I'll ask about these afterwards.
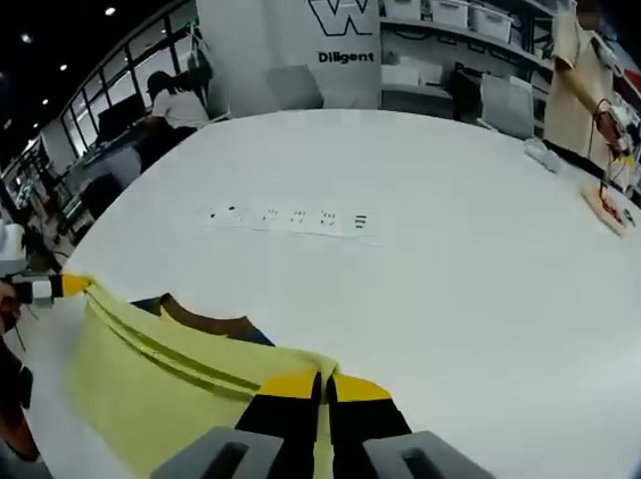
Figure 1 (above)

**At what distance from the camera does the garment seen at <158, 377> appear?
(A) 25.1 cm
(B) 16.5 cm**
(B)

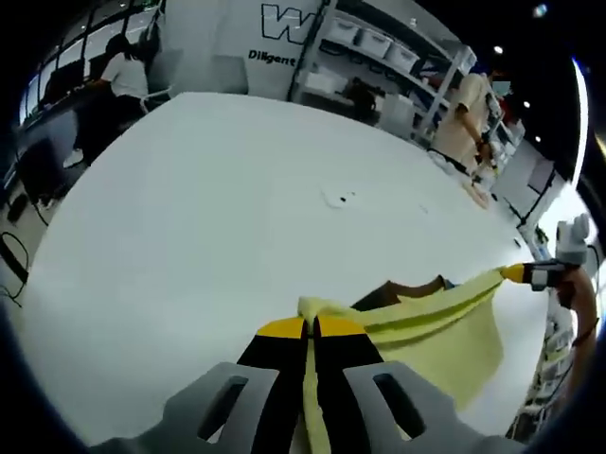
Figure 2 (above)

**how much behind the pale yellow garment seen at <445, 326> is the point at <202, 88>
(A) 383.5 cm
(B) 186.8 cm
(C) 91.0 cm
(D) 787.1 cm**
(C)

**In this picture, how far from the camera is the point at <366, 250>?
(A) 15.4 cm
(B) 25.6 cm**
(B)

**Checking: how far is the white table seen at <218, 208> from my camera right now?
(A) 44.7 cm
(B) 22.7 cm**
(B)

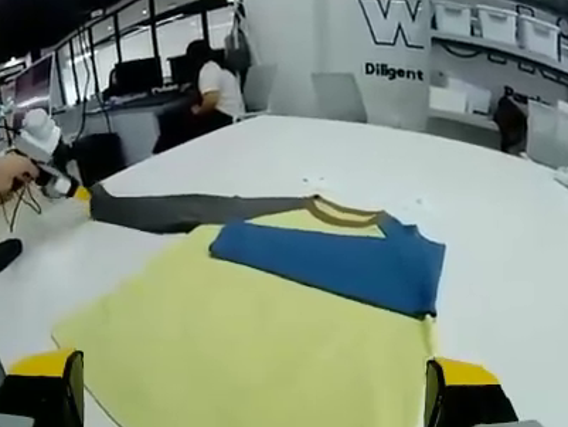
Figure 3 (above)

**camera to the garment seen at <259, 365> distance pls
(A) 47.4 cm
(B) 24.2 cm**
(B)

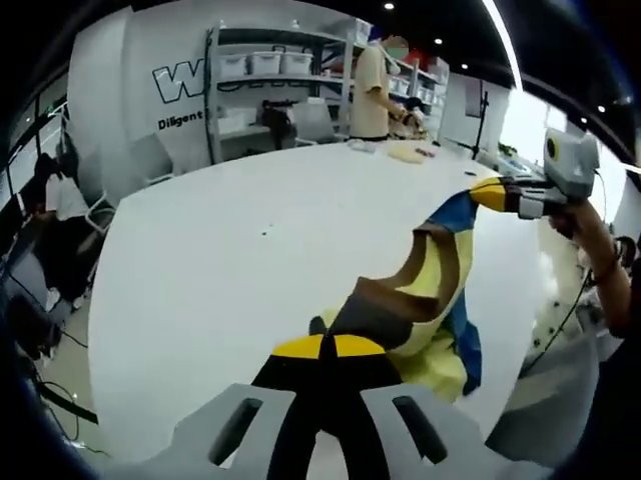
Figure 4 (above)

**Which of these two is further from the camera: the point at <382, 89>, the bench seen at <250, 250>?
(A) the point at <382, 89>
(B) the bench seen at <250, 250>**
(A)

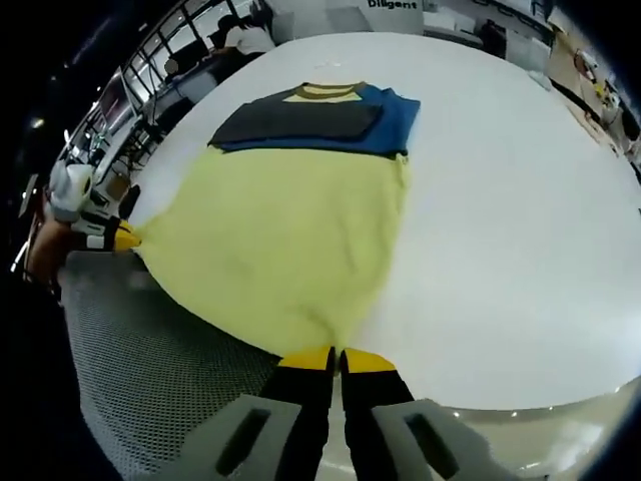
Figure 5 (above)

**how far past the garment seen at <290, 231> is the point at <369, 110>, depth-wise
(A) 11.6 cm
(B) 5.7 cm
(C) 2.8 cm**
(B)

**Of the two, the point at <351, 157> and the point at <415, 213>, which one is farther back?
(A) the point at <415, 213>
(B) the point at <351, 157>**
(B)

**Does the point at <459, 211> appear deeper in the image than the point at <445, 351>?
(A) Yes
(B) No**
(A)

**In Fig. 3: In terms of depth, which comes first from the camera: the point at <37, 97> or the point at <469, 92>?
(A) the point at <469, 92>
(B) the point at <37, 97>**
(B)

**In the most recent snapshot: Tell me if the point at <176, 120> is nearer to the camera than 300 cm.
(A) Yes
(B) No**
(A)

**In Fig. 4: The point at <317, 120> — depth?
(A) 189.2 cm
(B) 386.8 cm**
(A)

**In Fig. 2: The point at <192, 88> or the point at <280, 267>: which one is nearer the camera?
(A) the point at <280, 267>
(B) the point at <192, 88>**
(A)

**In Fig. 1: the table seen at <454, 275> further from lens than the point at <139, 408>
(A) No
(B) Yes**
(B)

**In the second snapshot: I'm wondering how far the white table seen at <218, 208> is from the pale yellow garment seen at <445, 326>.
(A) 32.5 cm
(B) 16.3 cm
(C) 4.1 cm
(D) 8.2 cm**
(A)

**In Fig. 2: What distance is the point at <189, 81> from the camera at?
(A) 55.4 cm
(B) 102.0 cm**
(B)

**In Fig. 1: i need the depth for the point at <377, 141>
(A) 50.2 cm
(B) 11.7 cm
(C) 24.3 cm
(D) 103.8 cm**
(A)

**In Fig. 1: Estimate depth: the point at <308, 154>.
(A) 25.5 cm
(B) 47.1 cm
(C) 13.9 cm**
(B)

